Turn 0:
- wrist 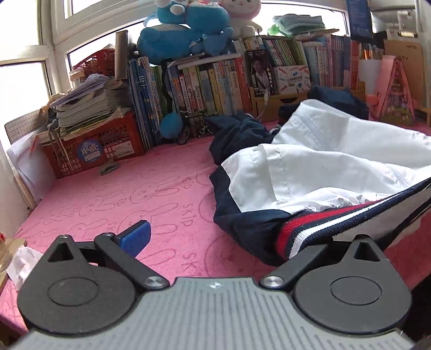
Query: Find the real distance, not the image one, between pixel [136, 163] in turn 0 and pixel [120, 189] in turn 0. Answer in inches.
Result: about 5.3in
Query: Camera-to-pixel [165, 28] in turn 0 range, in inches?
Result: about 18.6in
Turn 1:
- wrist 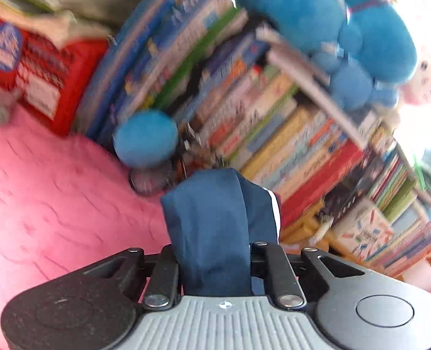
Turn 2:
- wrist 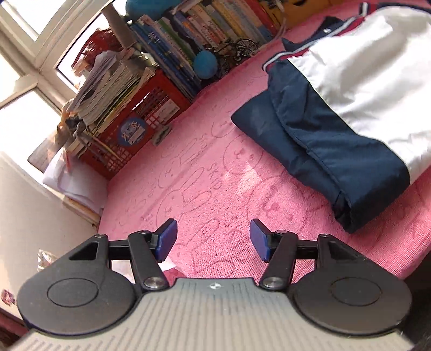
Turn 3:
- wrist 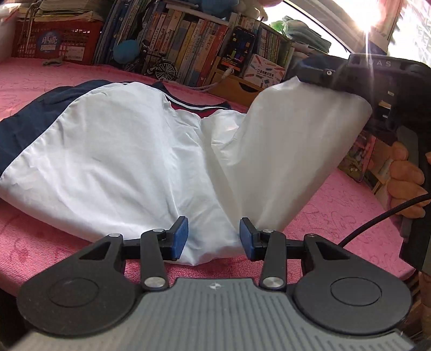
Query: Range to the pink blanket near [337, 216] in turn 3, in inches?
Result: about 12.0in
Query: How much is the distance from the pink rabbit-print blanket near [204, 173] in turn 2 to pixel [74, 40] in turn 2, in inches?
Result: about 30.1in
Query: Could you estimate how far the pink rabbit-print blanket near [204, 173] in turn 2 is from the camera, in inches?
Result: about 11.4in
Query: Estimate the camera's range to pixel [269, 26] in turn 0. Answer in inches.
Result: about 23.1in
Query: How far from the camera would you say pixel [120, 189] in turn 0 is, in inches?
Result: about 16.1in
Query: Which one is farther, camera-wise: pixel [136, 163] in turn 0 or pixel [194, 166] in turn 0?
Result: pixel [136, 163] in turn 0
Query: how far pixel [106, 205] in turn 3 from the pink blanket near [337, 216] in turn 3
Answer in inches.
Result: about 13.6in
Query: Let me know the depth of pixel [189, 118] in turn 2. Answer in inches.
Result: about 18.9in
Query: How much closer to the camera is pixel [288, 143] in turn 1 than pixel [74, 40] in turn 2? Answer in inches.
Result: 7.0in
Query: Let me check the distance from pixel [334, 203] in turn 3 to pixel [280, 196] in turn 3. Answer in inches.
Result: about 11.4in
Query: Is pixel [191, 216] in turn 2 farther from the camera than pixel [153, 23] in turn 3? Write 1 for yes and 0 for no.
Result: 0
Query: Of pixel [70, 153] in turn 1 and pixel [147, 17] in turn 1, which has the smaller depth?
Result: pixel [147, 17] in turn 1
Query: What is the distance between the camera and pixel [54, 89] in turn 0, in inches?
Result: about 23.2in
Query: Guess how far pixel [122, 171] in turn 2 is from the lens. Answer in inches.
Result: about 22.6in
